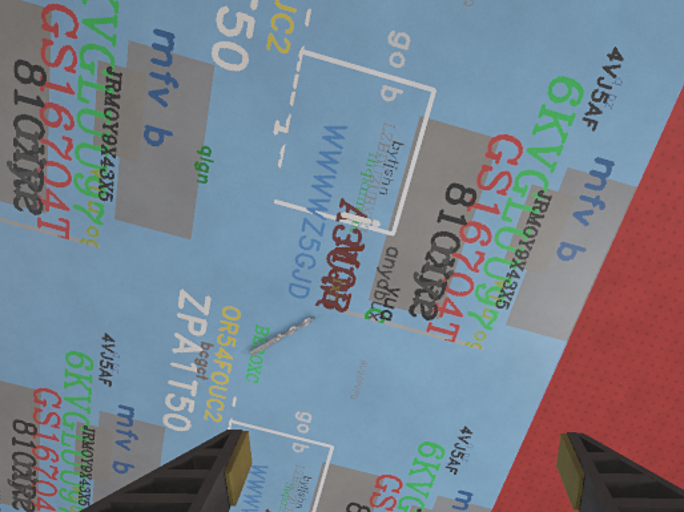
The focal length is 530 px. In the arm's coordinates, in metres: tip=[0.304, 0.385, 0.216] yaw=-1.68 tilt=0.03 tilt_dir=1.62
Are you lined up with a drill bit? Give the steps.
Drill bit: at (280, 337)
Spot straight below the gripper: (415, 219)
Error right in the picture ~ -0.101 m
Error up in the picture ~ -0.094 m
Picture right, in the arm's axes = (cos(yaw), sin(yaw)) = (cos(-1.68), sin(-1.68)) = (-0.109, -0.994)
Picture up, in the arm's axes = (-sin(yaw), cos(yaw)) = (0.994, -0.109)
Move = error right * picture right + error up * picture up = -0.101 * (-0.109, -0.994) + (-0.094) * (0.994, -0.109) = (-0.082, 0.111) m
Target = tip + move = (0.304, 0.385) + (-0.082, 0.111) = (0.222, 0.496) m
Distance to move = sqrt((-0.082)**2 + 0.111**2) = 0.138 m
Lined up (within 0.02 m)? 0.138 >= 0.02, so no
